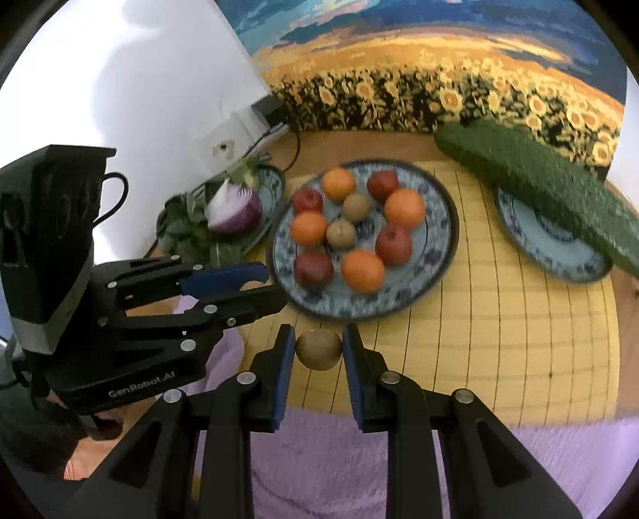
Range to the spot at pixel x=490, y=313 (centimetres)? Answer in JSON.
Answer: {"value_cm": 14.7}
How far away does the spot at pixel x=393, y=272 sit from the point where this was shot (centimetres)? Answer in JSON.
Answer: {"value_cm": 18.9}
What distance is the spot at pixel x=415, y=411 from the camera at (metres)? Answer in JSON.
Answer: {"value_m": 0.060}
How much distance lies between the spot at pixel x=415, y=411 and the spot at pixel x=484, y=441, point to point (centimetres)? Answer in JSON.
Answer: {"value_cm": 2.7}
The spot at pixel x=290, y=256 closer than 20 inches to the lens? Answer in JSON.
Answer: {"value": true}
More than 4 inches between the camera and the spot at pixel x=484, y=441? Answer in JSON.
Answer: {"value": false}
